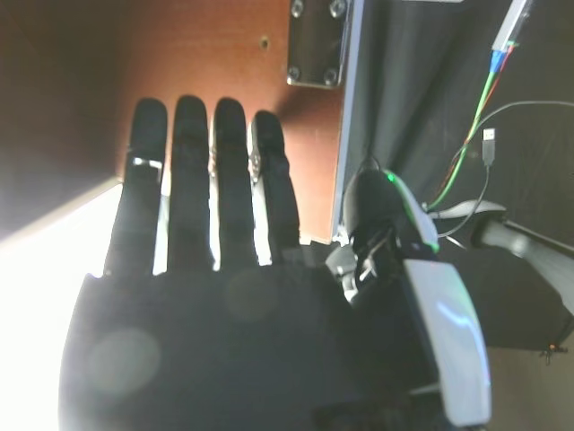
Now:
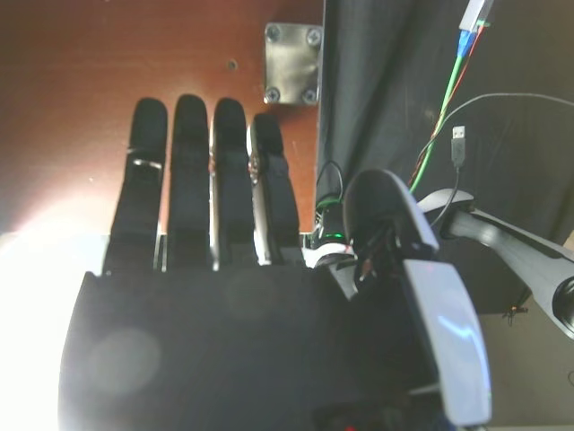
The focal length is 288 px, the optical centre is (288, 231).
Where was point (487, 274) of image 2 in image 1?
[523, 303]
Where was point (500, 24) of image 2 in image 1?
[539, 55]
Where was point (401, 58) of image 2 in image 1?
[442, 83]
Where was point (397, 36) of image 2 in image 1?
[439, 63]
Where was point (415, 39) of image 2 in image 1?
[456, 66]
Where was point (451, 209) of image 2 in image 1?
[480, 217]
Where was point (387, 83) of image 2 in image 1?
[427, 105]
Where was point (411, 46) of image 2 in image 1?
[451, 72]
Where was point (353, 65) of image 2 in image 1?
[397, 88]
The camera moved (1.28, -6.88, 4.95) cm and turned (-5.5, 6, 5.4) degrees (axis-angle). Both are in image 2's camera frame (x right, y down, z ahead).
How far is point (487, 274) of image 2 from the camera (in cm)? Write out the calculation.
Match in image 1: (523, 303)
Lens distortion: too large to triangulate
Depth: about 95.8 cm
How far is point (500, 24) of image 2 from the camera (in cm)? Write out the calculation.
Match in image 1: (539, 55)
Lens distortion: too large to triangulate
Depth: about 55.8 cm
